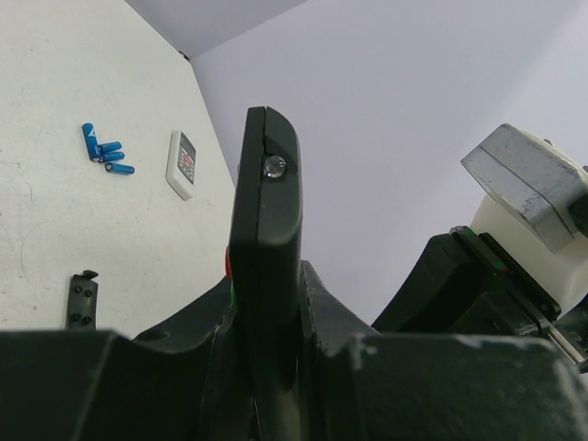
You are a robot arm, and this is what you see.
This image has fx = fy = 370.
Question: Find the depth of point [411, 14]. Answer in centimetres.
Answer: ~83.0 centimetres

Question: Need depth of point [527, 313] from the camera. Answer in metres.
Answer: ~0.154 metres

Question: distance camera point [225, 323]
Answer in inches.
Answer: ~3.2 inches

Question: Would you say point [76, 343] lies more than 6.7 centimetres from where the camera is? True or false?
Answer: False

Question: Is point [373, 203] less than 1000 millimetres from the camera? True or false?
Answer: True

